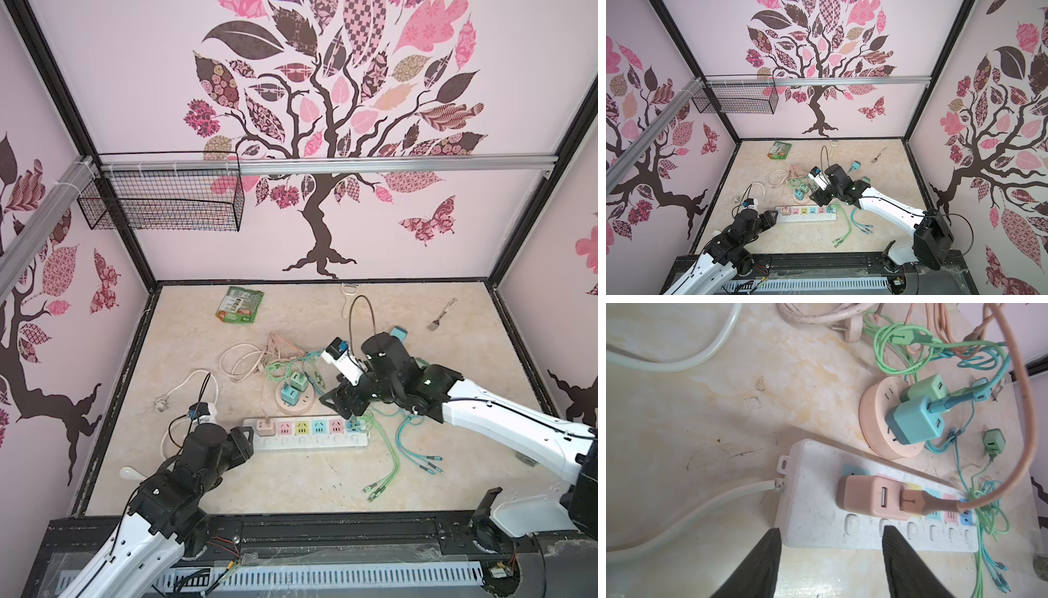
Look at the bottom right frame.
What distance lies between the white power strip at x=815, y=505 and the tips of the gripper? About 54 millimeters.
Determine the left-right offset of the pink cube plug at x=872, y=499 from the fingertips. Right 29 millimeters.
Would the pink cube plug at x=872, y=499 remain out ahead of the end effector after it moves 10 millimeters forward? Yes.
